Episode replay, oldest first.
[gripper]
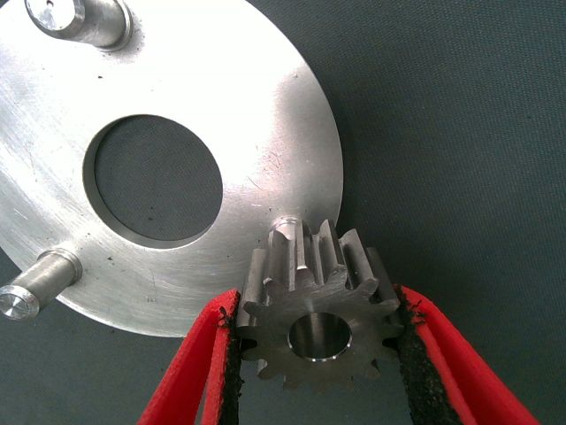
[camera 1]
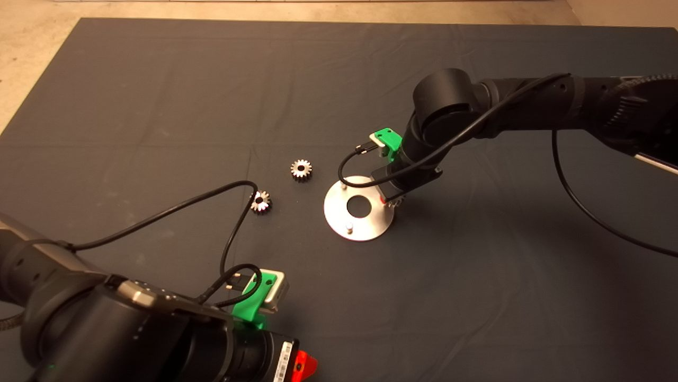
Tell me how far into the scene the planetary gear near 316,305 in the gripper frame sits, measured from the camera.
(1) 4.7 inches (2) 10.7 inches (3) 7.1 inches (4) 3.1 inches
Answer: 4
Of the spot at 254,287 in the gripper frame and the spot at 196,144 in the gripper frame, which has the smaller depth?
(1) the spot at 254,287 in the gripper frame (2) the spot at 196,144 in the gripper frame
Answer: 1
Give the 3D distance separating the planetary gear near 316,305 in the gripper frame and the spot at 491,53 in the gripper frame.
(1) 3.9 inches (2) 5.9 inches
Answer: 1
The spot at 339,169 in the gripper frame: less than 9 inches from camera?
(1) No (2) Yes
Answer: 2
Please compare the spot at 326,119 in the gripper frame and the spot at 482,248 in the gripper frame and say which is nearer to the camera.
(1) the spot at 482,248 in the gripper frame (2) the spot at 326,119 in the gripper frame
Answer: 2
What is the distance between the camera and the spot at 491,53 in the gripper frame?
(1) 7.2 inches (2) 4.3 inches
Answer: 2
